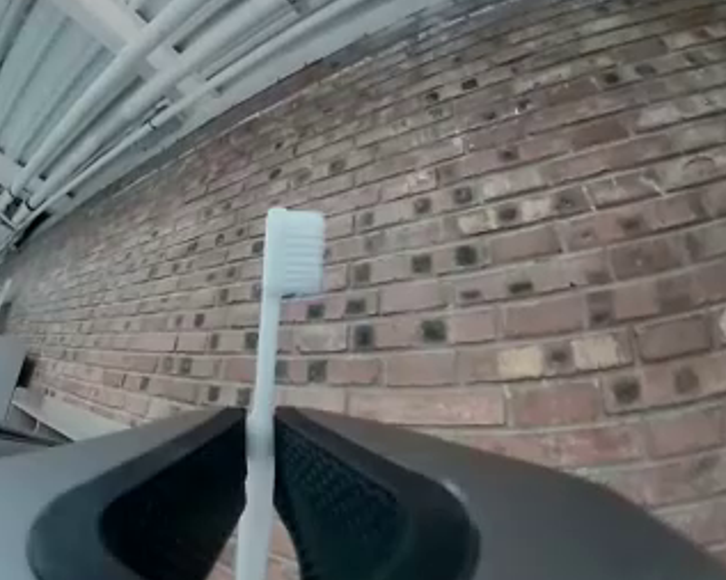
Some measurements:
How much distance separates the camera from the point at (x=37, y=276)? No need to be exact. Answer: Roughly 156 centimetres
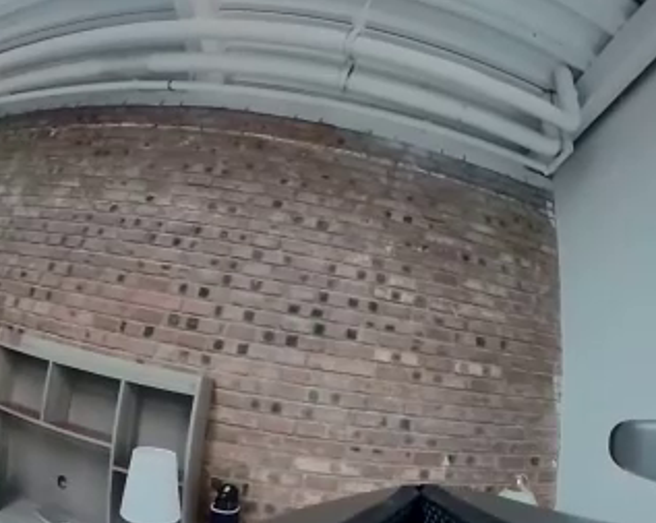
How much distance separates the camera from the point at (x=605, y=342)? No need to be exact. Answer: Roughly 86 centimetres
